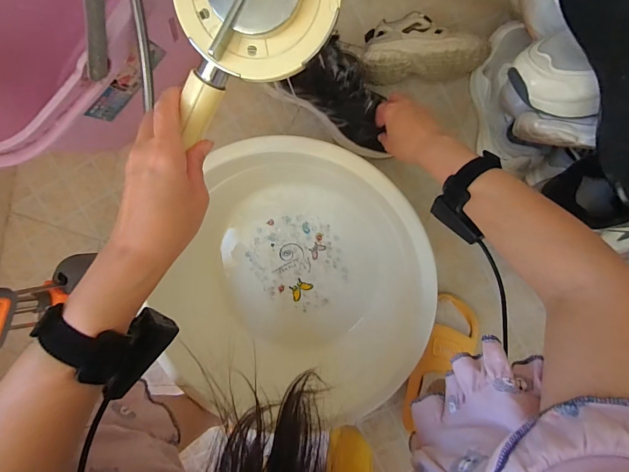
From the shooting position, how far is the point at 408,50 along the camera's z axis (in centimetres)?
53.8

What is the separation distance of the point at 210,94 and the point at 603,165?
0.427 m

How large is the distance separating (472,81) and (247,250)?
49.5 centimetres

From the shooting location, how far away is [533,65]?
0.379 metres

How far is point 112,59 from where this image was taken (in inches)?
17.02

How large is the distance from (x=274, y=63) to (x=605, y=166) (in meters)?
0.386

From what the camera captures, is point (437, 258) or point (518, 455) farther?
point (437, 258)

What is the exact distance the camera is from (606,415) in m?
0.195

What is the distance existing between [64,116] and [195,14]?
0.307m

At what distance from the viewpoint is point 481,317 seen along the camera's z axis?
65.3 centimetres

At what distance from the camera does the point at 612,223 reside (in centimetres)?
44.0

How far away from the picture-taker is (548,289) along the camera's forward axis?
30.5 cm

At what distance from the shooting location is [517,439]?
8.19 inches

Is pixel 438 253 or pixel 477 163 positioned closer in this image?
pixel 477 163

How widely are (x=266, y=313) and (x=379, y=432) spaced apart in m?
0.332

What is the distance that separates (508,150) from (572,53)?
192 millimetres

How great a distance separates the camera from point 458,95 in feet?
2.017

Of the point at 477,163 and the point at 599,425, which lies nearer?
the point at 599,425

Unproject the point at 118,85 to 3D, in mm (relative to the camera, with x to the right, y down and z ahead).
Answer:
(-279, -213, 504)

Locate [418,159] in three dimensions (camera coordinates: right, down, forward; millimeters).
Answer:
(125, -92, 427)

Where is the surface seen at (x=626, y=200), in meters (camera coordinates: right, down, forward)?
(0.356, -0.041, 0.405)

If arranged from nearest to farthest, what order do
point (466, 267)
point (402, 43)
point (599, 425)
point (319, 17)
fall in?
point (599, 425)
point (319, 17)
point (402, 43)
point (466, 267)

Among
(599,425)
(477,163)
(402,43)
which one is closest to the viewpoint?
(599,425)
